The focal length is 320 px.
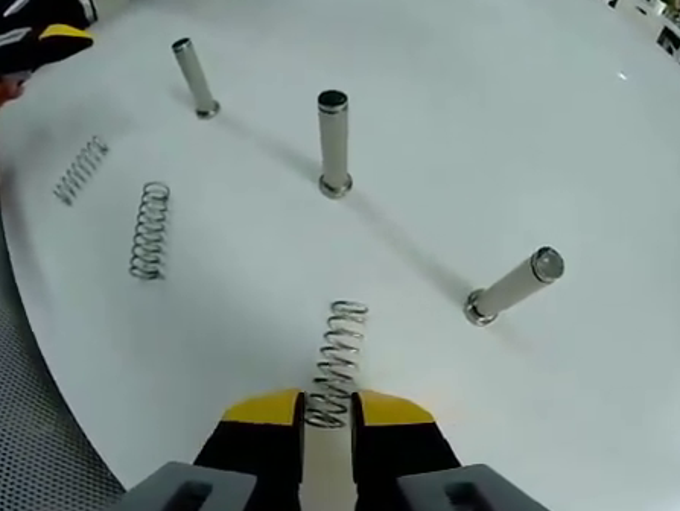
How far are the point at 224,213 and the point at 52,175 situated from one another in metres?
0.175

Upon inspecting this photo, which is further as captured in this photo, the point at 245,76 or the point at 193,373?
the point at 245,76

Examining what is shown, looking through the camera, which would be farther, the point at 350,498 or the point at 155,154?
the point at 155,154

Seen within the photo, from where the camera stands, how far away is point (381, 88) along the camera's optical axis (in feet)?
0.640

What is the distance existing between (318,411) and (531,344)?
0.103 m

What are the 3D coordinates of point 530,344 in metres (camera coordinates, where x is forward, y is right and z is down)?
(0.130, 0.091, 0.042)

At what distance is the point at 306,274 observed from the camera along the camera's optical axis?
14.4 cm

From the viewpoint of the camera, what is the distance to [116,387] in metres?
0.120

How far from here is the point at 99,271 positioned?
0.471 feet

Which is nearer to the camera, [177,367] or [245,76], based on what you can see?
[177,367]

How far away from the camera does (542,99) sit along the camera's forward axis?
7.94 inches

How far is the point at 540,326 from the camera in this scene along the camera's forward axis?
0.437ft

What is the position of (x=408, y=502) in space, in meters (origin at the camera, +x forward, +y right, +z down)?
(0.050, 0.015, 0.050)

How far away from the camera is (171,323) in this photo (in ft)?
0.439

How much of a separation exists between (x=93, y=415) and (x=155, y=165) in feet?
0.500

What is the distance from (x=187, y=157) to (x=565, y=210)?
231mm

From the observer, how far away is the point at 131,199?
0.529 feet

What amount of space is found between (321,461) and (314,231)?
10.4 centimetres

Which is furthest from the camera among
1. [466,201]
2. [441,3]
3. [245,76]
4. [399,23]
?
[441,3]

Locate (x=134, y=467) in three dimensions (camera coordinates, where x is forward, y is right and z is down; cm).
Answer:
(10.5, -9.5, 10.2)

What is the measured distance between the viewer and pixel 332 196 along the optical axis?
16.0 cm

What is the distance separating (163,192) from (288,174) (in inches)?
2.92

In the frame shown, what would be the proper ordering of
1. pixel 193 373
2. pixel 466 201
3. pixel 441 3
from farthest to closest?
pixel 441 3 > pixel 466 201 > pixel 193 373
